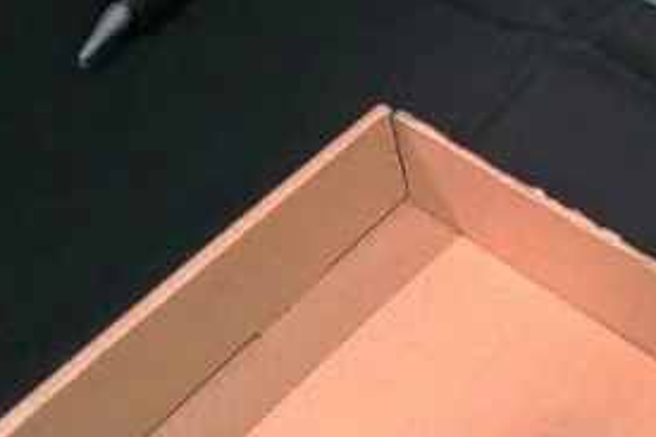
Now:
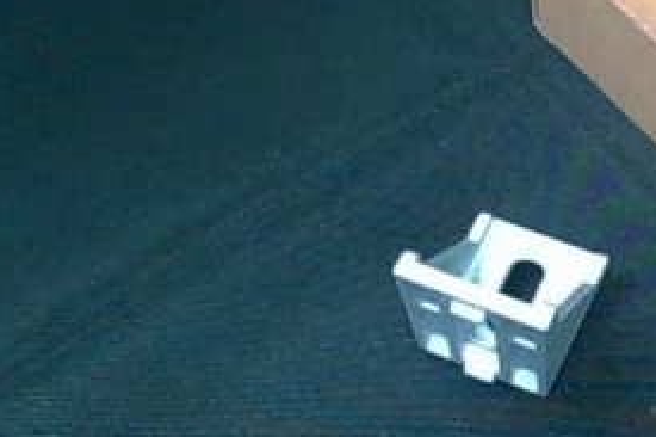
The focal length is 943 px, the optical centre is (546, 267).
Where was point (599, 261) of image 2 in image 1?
out of view
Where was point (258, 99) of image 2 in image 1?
out of view
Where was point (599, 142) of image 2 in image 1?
out of view
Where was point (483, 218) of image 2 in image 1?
out of view
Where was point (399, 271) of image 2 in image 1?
out of view
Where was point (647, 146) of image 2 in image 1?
out of view
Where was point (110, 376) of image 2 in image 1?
out of view
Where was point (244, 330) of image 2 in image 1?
out of view
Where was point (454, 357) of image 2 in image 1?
out of view
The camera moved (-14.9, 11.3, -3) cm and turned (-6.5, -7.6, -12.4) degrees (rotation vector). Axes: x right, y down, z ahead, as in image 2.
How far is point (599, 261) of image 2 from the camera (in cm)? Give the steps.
In image 1: out of view, so can't triangulate
Estimated depth ≈ 23.4 cm
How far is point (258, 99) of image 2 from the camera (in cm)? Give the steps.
In image 1: out of view, so can't triangulate
Estimated depth ≈ 26.7 cm
